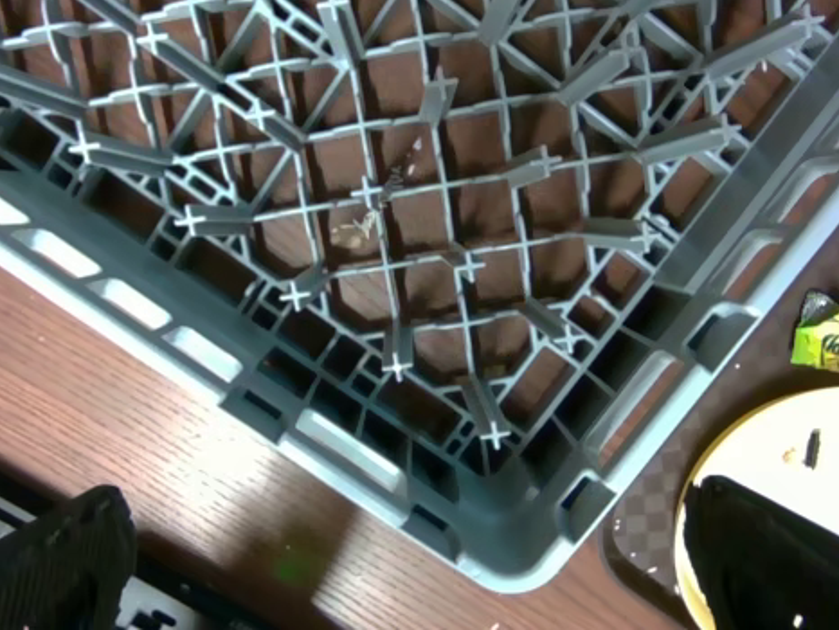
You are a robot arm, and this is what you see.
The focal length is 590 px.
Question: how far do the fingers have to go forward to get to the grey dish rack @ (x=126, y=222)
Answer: Approx. 9.6in

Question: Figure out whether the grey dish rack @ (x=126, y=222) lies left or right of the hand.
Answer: Left

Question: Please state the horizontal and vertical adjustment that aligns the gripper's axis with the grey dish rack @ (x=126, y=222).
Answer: 6.1in to the left, then 1.2in down

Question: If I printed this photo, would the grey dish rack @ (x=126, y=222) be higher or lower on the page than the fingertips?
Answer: Higher

